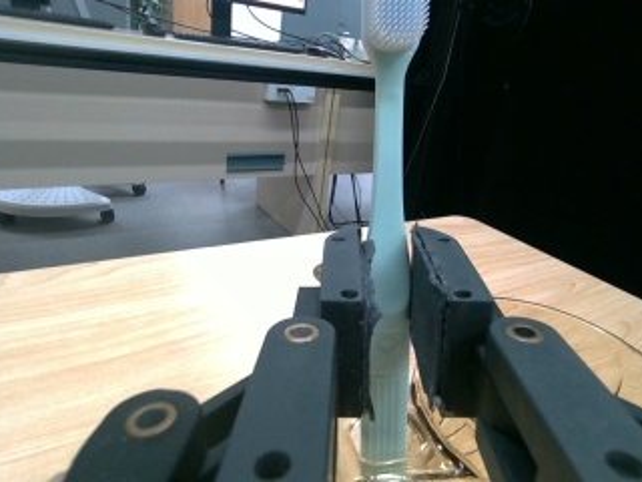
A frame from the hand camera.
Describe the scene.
A black two-fingered gripper holds a pale blue-green toothbrush upright over a light wood-grain table. A clear, shiny container sits around the brush's lower end. Behind it are an office desk with hanging cables, a grey floor and a dark area on the right.
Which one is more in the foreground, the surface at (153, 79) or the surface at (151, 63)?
surface at (151, 63)
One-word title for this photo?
Toothbrush
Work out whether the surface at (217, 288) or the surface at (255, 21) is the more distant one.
surface at (255, 21)
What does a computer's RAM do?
It temporarily holds the data and programs the computer is currently using.
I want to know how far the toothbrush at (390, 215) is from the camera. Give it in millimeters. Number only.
105
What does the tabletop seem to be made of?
It seems to be made of light wood or a wood-look laminate.
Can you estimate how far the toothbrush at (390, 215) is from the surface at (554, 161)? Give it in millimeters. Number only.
1304
